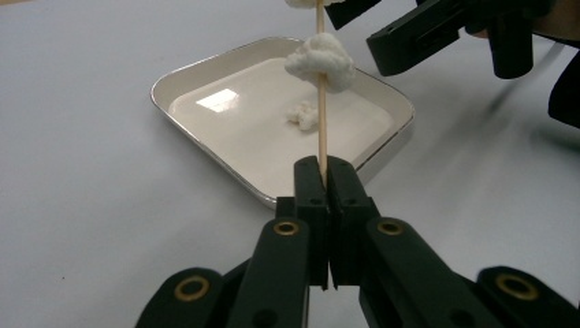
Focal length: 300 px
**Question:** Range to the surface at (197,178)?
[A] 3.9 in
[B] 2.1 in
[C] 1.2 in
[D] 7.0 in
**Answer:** D

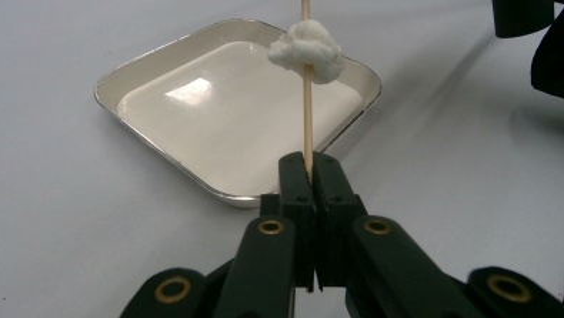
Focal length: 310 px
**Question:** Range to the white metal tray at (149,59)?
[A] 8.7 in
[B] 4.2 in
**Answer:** A

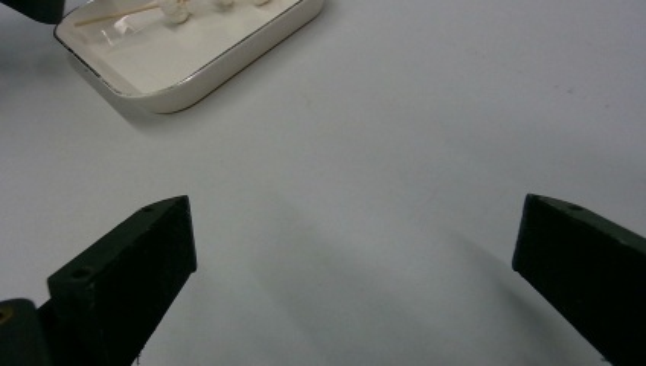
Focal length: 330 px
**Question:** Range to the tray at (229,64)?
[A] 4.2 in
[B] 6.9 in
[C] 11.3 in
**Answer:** B

